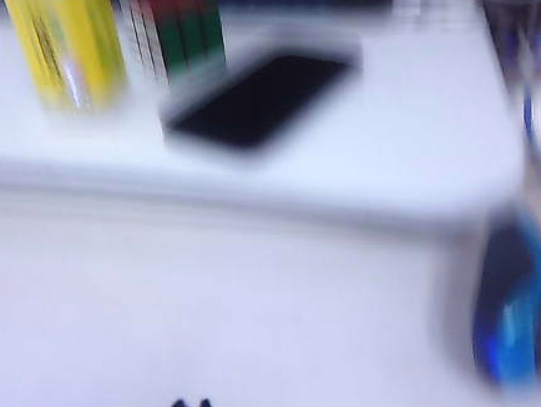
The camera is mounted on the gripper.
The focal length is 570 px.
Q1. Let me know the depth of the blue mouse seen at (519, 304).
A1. 25.1 centimeters

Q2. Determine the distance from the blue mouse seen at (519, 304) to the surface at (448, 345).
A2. 6.0 centimeters

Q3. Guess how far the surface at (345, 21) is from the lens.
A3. 49.3 centimeters

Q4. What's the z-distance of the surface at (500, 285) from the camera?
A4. 26.4 centimeters

